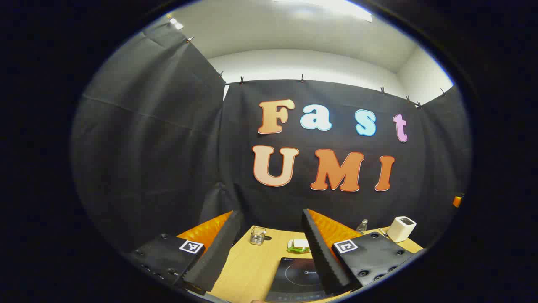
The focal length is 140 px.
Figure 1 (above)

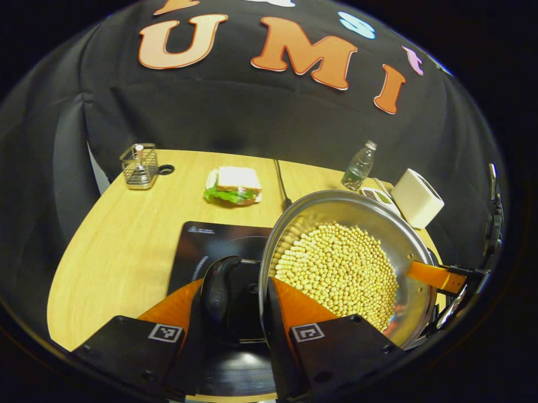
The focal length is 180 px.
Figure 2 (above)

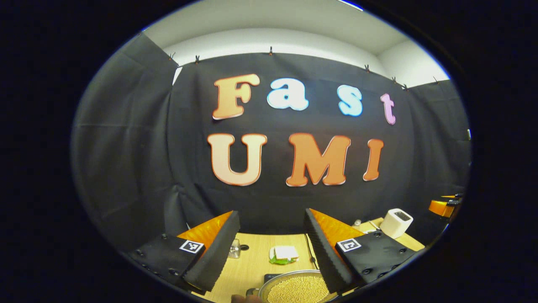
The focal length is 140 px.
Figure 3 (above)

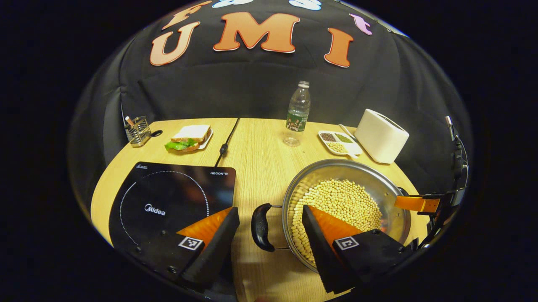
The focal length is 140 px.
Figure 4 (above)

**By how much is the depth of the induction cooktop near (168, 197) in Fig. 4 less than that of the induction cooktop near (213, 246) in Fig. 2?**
3.7in

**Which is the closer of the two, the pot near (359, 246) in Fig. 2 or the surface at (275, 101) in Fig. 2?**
the pot near (359, 246) in Fig. 2

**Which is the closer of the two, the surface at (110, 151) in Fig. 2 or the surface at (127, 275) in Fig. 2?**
the surface at (127, 275) in Fig. 2

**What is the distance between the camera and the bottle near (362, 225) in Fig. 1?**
19.7in

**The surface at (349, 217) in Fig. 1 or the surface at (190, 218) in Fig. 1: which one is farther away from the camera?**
the surface at (349, 217) in Fig. 1

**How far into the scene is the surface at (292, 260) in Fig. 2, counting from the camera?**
7.7in

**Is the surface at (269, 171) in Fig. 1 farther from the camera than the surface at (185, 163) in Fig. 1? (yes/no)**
yes

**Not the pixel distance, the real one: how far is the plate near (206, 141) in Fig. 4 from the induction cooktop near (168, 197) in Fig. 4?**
9.8in

